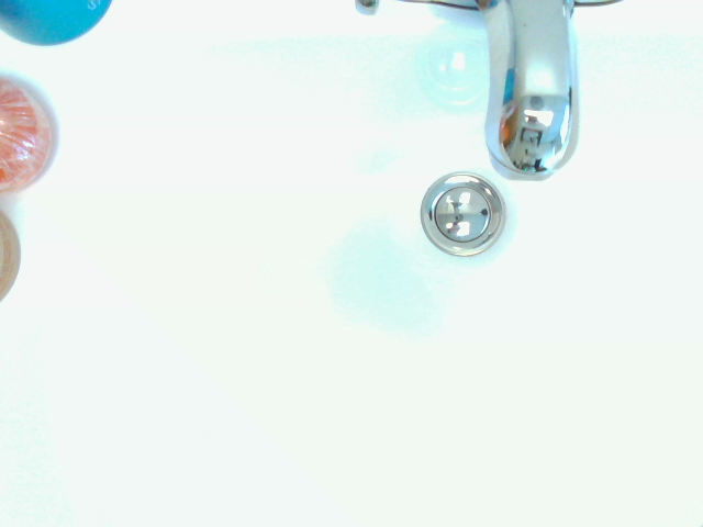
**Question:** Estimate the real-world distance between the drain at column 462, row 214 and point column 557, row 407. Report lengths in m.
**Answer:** I get 0.151 m.

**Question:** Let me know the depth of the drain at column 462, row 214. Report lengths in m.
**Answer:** Roughly 0.475 m.

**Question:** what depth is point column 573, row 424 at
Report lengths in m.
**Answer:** It's 0.469 m away.

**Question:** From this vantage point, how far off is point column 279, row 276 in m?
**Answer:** 0.484 m or so.

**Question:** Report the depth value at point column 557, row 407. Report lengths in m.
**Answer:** It's about 0.470 m away.

